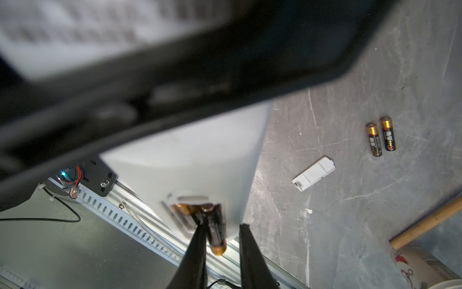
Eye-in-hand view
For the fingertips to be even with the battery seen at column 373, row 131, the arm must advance 130 millimeters.
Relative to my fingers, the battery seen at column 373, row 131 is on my right.
